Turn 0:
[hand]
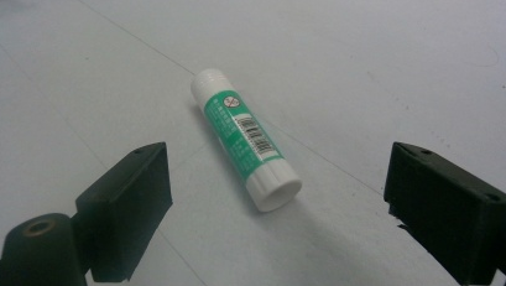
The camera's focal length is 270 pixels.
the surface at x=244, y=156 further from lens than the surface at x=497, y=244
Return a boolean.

true

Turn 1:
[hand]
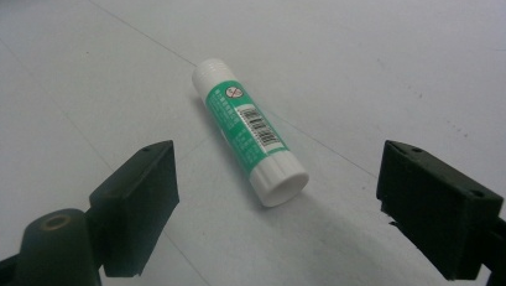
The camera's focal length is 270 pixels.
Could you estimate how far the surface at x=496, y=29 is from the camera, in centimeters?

20.6 cm

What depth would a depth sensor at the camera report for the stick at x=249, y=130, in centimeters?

13.3 cm

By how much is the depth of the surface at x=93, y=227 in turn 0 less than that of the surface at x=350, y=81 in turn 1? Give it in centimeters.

12.1 cm

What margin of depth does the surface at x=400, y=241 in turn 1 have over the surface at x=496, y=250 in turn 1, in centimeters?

6.0 cm

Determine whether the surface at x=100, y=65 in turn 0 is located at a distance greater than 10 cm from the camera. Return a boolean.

true

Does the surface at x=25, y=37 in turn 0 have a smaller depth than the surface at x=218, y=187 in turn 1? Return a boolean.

false

